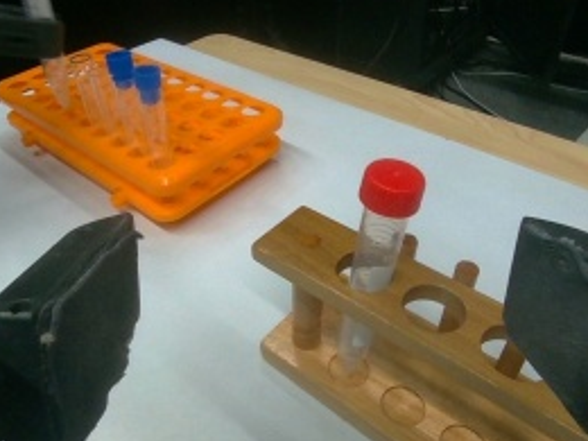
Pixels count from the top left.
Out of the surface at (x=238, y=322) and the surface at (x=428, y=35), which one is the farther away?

the surface at (x=428, y=35)

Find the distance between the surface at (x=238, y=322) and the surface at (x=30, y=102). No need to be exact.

around 11 inches

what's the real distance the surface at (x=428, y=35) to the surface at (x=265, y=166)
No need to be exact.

around 57 inches

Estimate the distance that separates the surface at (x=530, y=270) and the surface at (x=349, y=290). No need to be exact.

around 4 inches

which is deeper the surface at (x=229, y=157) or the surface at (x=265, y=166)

the surface at (x=265, y=166)

